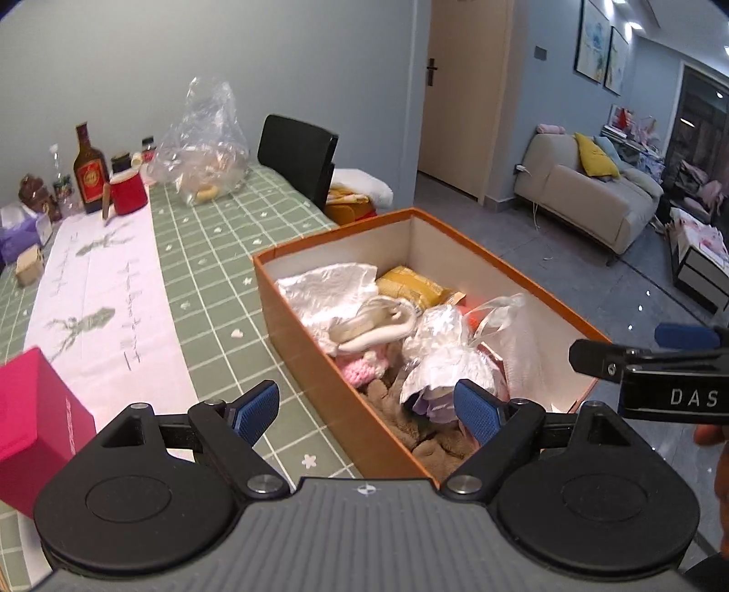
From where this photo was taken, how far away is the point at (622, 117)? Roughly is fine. 279 centimetres, roughly.
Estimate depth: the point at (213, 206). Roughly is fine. Approximately 66 centimetres.
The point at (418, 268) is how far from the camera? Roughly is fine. That's 45 centimetres.
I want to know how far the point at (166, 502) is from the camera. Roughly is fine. It's about 5 centimetres away.
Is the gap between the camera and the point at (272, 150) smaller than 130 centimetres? Yes.
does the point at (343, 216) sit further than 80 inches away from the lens No.
